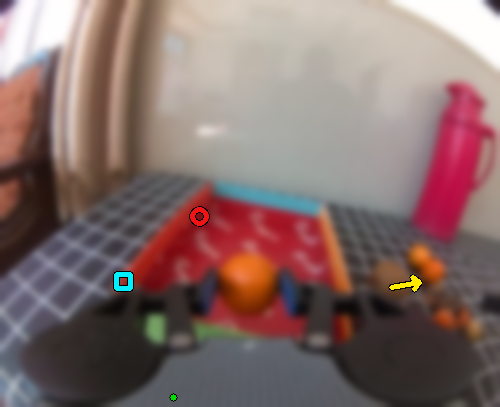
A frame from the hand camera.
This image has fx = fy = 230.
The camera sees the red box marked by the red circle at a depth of 299 mm.
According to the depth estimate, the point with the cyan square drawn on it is 135 mm from the camera.
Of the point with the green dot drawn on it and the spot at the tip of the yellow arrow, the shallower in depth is the point with the green dot drawn on it.
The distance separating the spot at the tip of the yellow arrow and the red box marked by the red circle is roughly 330 mm.
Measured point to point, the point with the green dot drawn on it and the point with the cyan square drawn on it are 119 mm apart.
